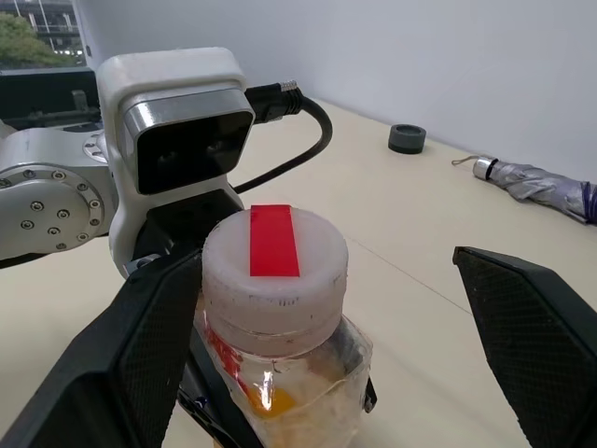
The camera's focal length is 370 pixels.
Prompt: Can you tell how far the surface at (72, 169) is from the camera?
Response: ~187 mm

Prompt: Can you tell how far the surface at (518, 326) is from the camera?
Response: ~75 mm

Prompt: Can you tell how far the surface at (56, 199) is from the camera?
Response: ~187 mm

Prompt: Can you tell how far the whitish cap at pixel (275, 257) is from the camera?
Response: ~100 mm

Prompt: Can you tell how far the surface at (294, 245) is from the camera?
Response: ~105 mm

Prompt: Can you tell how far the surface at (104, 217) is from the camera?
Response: ~206 mm

